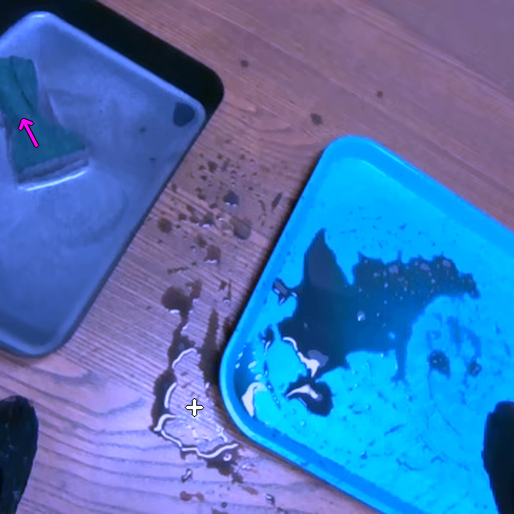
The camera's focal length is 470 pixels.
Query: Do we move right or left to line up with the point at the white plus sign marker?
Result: left
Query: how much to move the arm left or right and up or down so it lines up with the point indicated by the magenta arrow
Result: left 7.0 inches; up 0.5 inches
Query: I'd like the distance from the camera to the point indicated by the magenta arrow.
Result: 13.7 inches
